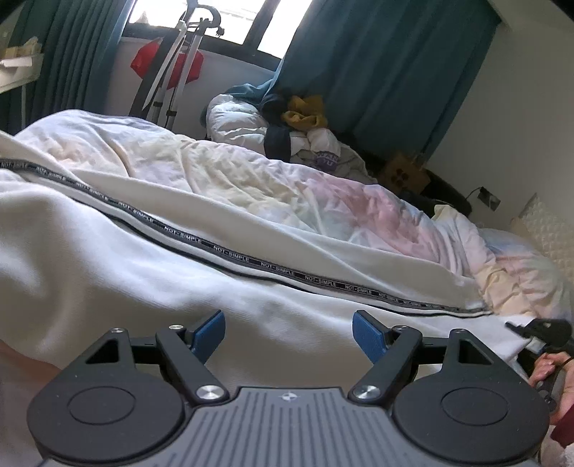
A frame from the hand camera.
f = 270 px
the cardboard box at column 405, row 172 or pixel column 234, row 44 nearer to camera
pixel column 234, row 44
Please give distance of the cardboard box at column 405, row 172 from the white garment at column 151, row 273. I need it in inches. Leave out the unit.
72
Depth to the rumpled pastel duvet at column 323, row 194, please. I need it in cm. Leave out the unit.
56
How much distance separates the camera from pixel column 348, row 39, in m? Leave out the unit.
1.24
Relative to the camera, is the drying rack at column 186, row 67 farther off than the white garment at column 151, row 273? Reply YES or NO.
YES
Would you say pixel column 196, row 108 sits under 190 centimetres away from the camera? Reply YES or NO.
YES
